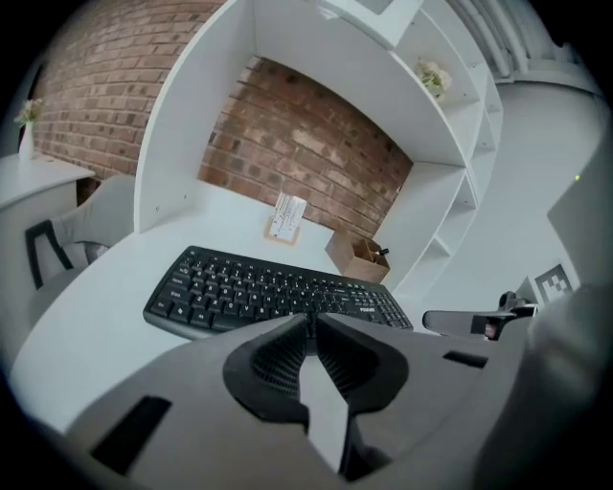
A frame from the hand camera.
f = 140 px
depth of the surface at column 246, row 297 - 0.173 m
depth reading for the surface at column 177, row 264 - 0.162 m
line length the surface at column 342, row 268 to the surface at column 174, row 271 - 0.401 m
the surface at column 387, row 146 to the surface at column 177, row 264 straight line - 0.756 m
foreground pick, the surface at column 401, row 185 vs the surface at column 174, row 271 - the surface at column 174, row 271
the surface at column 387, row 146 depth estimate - 0.500 m
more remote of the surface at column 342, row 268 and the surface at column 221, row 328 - the surface at column 342, row 268
